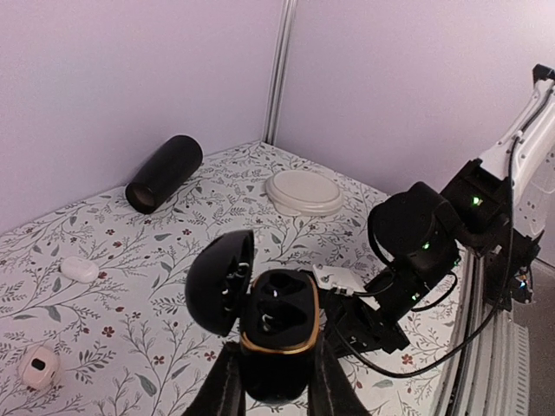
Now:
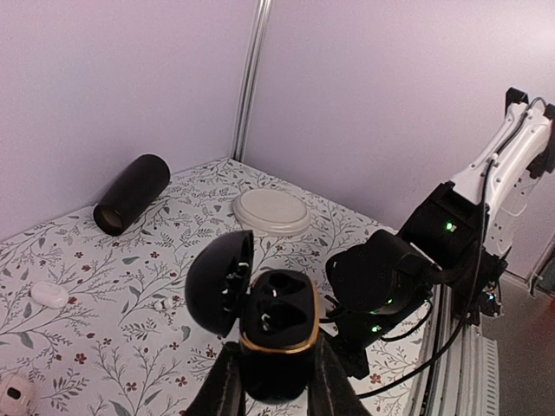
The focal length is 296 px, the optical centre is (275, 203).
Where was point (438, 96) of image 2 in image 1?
[469, 78]
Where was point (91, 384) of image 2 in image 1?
[118, 357]
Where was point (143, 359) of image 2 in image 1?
[172, 333]
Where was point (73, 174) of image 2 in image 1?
[105, 154]
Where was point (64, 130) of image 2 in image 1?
[96, 111]
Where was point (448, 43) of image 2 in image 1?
[478, 24]
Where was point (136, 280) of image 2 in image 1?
[168, 256]
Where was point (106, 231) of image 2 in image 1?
[138, 210]
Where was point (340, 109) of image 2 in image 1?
[372, 91]
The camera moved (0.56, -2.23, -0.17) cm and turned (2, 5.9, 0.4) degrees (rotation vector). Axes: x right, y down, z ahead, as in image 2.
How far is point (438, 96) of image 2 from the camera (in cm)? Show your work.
Match in image 1: (469, 78)
Lens distortion: too large to triangulate
Estimated depth ≈ 63.2 cm
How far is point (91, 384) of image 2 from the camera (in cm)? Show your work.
Match in image 1: (118, 357)
Lens distortion: too large to triangulate
Estimated depth ≈ 26.0 cm
